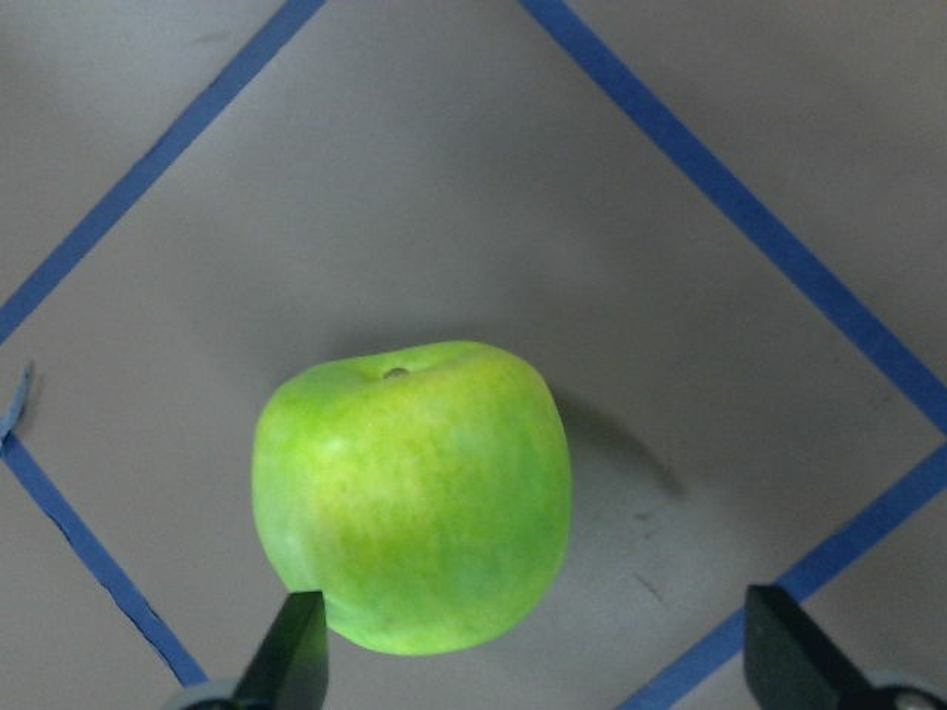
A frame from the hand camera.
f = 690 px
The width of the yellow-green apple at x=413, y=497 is 0.08m.
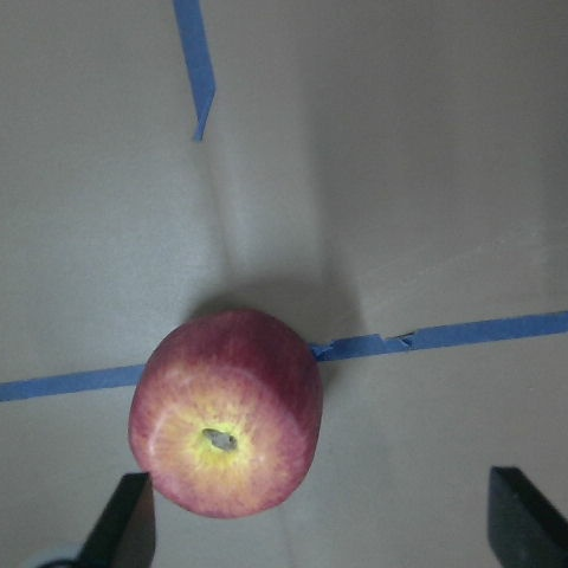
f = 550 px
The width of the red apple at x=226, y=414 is 0.07m.
